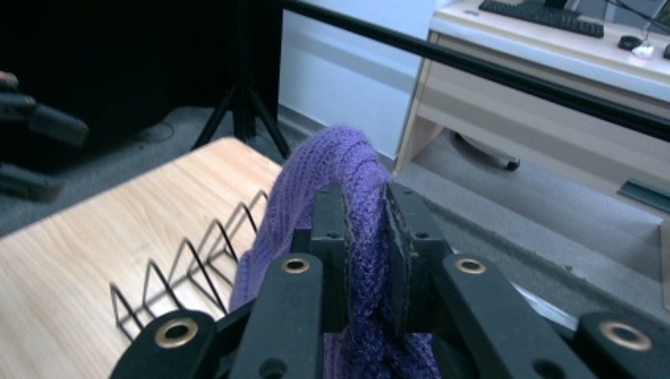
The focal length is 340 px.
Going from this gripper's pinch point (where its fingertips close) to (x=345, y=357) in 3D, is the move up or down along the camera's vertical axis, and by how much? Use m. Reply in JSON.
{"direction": "down", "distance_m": 0.038}

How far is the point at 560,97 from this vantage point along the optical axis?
2.761 feet

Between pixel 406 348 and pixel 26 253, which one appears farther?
pixel 26 253

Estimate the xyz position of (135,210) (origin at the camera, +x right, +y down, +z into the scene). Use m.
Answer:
(-0.319, 0.035, 0.547)

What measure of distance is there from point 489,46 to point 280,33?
0.765 meters

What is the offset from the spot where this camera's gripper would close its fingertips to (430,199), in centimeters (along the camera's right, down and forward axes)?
(42.5, 4.1, 143.7)

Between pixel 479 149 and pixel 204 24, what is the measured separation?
147.4 centimetres

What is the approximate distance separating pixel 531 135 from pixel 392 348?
136.8 centimetres

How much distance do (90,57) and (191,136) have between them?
1.897 feet

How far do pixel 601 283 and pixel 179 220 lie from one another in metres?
1.491

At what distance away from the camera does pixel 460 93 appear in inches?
52.06

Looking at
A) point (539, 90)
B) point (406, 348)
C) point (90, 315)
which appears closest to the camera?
point (406, 348)

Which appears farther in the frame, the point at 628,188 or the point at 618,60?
the point at 628,188

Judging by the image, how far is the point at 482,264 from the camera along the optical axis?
7.0 cm

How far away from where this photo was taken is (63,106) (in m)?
1.258

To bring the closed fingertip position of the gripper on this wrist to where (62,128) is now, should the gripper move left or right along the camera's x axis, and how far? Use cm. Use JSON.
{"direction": "left", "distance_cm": 26.1}

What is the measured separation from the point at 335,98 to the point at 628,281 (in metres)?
1.424

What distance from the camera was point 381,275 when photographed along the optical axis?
3.64 inches

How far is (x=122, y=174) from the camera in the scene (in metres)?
1.489

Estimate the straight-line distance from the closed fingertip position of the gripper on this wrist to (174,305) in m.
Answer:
0.410

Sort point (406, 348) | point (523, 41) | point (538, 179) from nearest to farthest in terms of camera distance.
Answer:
point (406, 348)
point (523, 41)
point (538, 179)

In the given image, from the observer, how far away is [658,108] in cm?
98.1

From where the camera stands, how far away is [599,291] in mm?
1262

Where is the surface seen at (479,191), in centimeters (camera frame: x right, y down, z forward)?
(68.7, 1.3, 162.4)

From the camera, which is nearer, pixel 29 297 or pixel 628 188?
pixel 29 297

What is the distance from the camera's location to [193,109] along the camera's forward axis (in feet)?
6.425

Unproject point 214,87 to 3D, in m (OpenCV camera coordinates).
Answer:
(-0.625, -0.528, 1.779)
